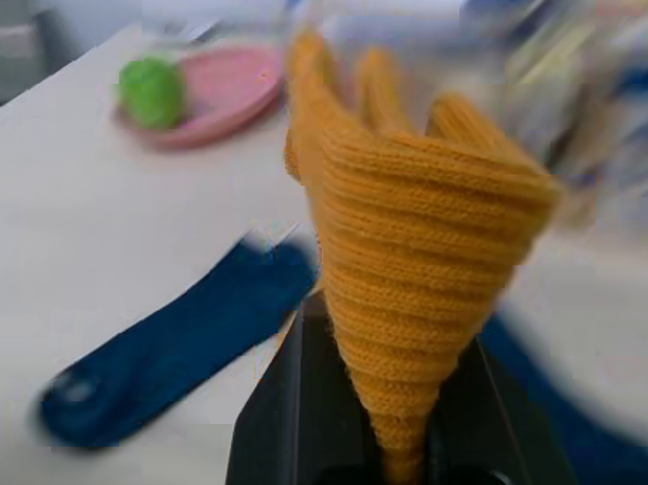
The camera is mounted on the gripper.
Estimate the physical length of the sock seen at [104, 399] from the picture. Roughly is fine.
My estimate is 19 cm.
